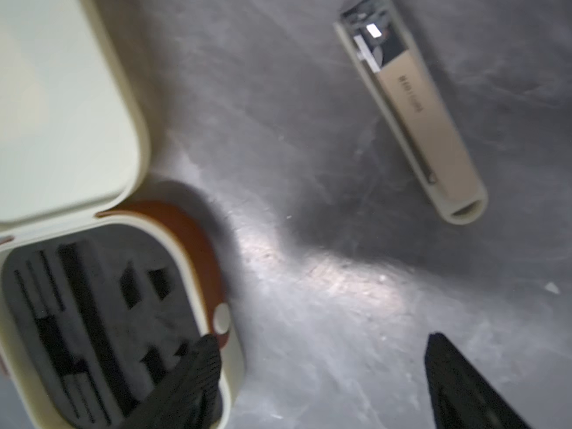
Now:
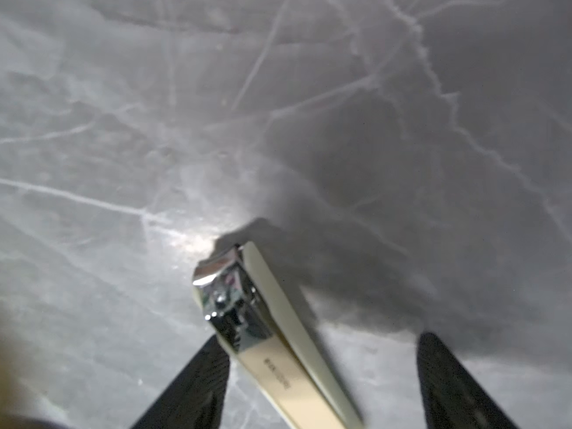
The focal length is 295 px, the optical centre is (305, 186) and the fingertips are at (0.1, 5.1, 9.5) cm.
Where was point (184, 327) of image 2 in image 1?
[337, 78]
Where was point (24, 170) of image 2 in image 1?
out of view
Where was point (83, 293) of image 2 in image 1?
[254, 36]
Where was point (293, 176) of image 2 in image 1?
out of view
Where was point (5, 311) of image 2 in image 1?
[177, 54]
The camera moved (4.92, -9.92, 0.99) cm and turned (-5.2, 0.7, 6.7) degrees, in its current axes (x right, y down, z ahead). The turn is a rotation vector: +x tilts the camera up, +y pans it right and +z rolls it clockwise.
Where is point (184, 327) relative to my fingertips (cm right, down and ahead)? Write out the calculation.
In image 1: (337, 78)
Lens distortion: small
With the camera's turn undone = (337, 78) rotated by (5.2, -0.7, -6.7) degrees = (320, 44)
Disparity in y = 44 − 327 = -283 px
Pixels from centre = 44 − 186 = -142 px
Depth = (focal length × move down − pixels from centre × move ahead) ÷ disparity = (295 × (-9.92) − (-142) × 0.99) ÷ (-283) = (-2926.4 − (-140.58)) ÷ (-283) = -2785.82 ÷ (-283) = 9.8 cm
Right of the camera ≈ -4.1 cm
Down from the camera ≈ 4.4 cm
Offset = (right, down, depth) − fingertips = (-4.1, 4.4, 9.8) − (0.1, 5.1, 9.5) = (-4.2, -0.7, 0.3) cm
Between the fingers? maybe
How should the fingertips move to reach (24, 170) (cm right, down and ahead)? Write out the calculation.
In image 1: out of view, so can't triangulate
Estimated depth ≈ 9.2 cm
Right of the camera = (x − centre x) × depth ÷ focal length = (24 − 305) × 9.2 ÷ 295 = -8.8 cm
Down from the camera = (y − centre y) × depth ÷ focal length = (170 − 186) × 9.2 ÷ 295 = -0.5 cm
Offset = (right, down, depth) − fingertips = (-8.8, -0.5, 9.2) − (0.1, 5.1, 9.5) = (-8.9, -5.6, -0.3) cm
Between the fingers? no
